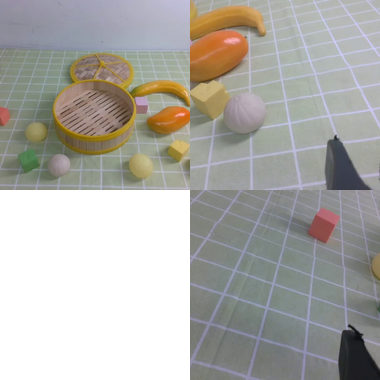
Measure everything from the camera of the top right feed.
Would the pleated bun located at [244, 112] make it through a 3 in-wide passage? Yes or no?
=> yes
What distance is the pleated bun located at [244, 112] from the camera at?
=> ~10.6 in
